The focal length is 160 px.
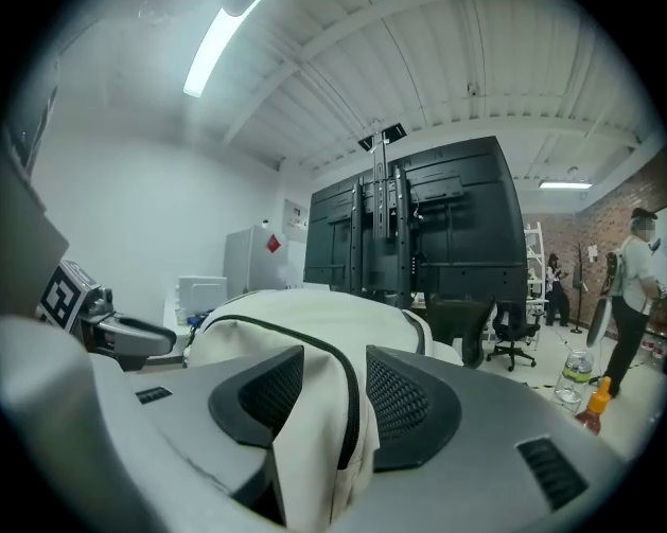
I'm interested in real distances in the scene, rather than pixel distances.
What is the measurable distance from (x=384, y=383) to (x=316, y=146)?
275.7cm

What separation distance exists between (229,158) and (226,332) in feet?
8.24

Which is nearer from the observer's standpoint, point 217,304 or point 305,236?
point 217,304

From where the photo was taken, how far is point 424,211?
23.81 inches

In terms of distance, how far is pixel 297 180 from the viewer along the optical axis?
2.40 metres

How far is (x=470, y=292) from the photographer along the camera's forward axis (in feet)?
1.52

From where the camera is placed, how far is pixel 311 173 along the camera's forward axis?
103.33 inches

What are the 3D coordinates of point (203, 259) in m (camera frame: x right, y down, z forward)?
(-1.454, -0.084, 1.499)

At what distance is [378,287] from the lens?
27.84 inches

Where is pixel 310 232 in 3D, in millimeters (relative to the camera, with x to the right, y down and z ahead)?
(-170, -247, 1145)

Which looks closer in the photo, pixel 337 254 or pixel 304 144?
pixel 337 254

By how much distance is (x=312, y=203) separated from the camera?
3.880ft

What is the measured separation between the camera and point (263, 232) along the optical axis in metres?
1.52

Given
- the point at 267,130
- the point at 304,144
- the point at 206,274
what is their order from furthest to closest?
1. the point at 304,144
2. the point at 267,130
3. the point at 206,274

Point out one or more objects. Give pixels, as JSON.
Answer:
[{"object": "zipper", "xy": [350, 413]}]

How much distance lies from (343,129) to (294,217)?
4.702 ft

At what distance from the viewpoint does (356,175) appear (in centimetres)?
91.0

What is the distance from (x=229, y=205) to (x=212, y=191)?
273 mm
